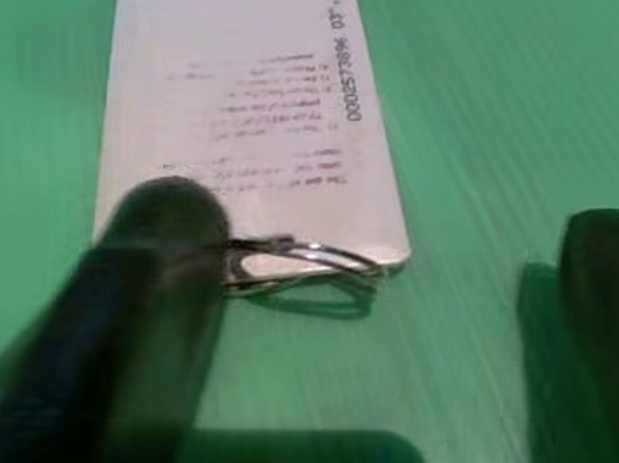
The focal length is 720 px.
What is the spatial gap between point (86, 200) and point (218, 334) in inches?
1.34

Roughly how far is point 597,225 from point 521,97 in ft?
0.14

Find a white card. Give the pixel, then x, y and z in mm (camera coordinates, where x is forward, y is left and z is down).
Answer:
(244, 104), at (128, 12, -23)

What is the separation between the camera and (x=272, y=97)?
12.9cm

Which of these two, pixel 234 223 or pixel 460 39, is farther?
pixel 460 39

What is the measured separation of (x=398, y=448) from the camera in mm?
103

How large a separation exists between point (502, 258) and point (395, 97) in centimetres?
3.7

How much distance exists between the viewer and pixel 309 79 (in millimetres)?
131

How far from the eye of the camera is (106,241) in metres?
0.09

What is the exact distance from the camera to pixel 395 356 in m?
0.11

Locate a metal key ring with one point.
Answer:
[295, 265]

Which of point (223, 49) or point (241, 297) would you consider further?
point (223, 49)

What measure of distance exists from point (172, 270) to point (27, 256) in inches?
1.70

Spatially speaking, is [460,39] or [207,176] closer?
[207,176]

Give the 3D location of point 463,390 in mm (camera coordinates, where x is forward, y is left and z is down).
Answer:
(107, -23, 23)

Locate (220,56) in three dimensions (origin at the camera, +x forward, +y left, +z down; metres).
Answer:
(0.134, 0.017, -0.033)

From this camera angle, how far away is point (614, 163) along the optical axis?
12.6 centimetres

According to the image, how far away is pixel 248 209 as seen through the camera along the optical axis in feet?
0.38

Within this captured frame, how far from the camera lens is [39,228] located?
0.395ft
